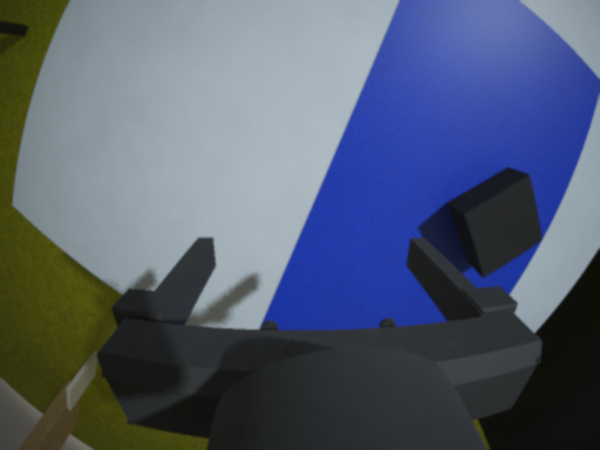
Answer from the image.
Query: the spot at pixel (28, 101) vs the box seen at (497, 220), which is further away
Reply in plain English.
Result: The spot at pixel (28, 101) is further.
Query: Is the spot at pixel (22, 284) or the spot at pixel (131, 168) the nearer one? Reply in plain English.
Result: the spot at pixel (131, 168)
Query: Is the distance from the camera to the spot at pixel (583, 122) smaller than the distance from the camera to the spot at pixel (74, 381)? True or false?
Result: true
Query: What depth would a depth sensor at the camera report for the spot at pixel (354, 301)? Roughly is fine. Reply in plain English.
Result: Its depth is about 34 centimeters.
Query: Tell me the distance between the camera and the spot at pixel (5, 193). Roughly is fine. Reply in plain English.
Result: 126 centimeters or so.
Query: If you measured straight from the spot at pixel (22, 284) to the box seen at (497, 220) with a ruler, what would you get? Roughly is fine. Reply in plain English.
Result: Approximately 259 centimeters.
